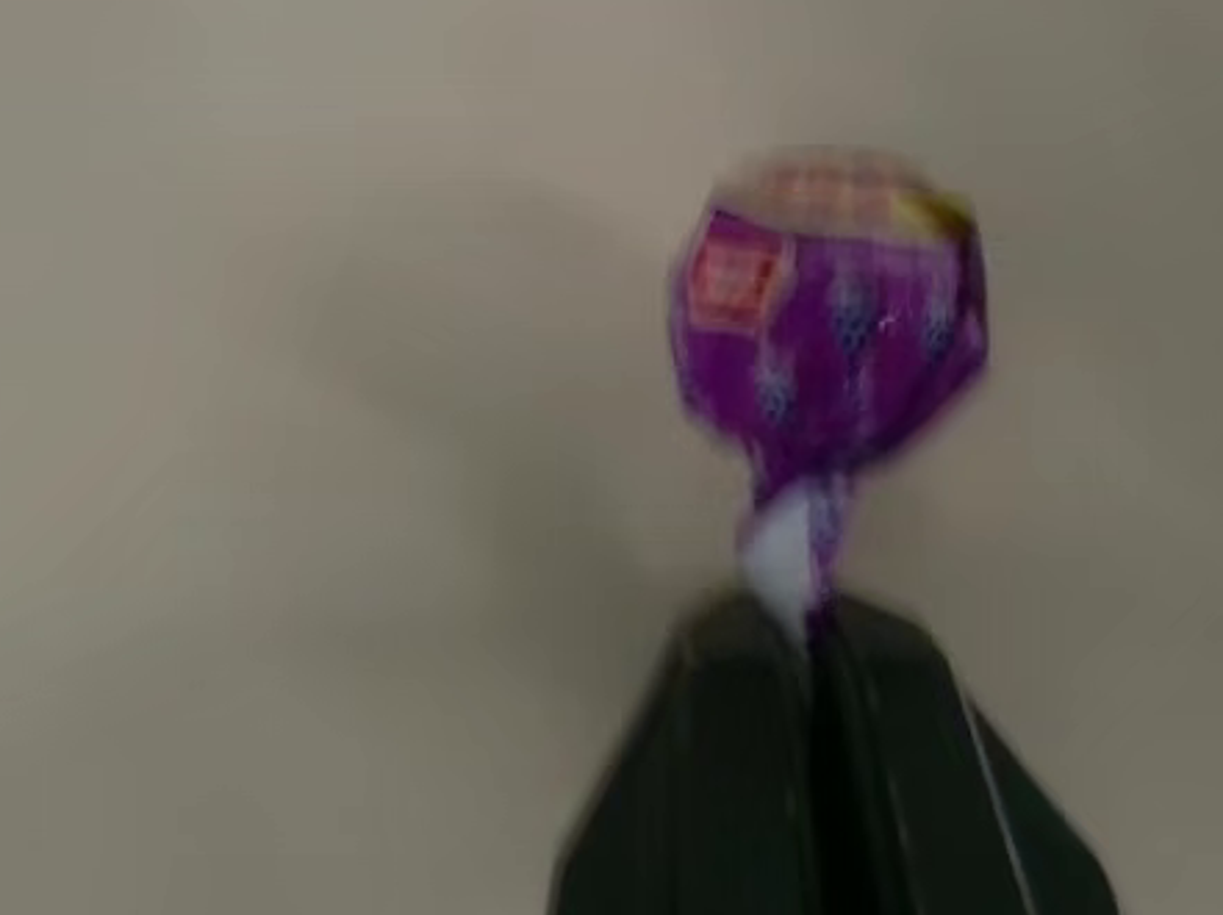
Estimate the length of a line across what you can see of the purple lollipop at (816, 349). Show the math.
Real size: about 2.6 cm
Edges: (684, 256), (926, 426)
Apparent size = sqrt((926 - 684)^2 + (426 - 256)^2) = 296 px
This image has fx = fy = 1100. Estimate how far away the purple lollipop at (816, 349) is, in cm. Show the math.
Distance from the camera = focal length * real size / apparent size = 1100 * 2.6 / 296 = 9.7 cm
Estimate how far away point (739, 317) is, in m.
0.09
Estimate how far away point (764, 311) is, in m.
0.09
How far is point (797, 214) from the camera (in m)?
0.10
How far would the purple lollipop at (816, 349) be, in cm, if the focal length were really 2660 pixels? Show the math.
Distance from the camera = focal length * real size / apparent size = 2660 * 2.6 / 296 = 23.4 cm
